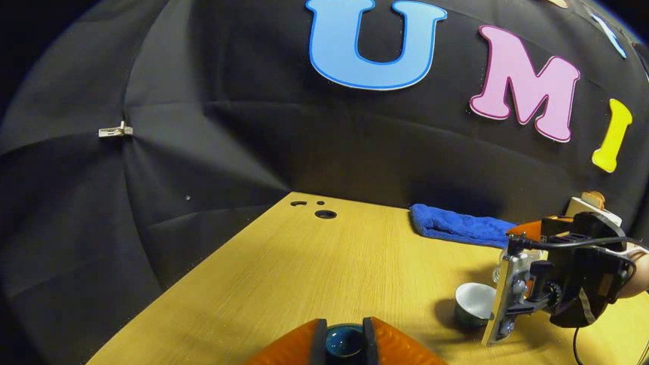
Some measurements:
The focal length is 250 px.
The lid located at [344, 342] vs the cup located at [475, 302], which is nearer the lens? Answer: the lid
